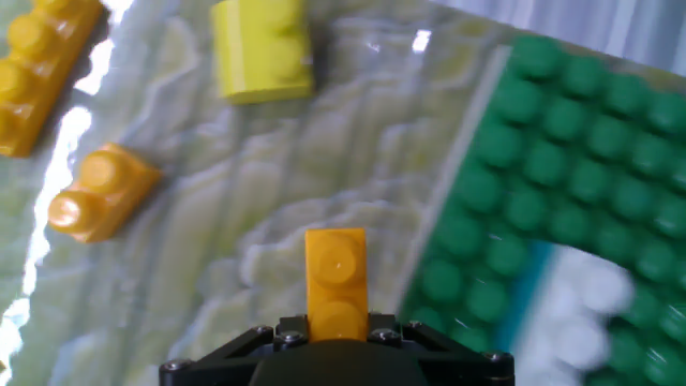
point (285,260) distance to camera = 363 millimeters
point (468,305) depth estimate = 311 millimeters
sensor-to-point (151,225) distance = 357 millimeters
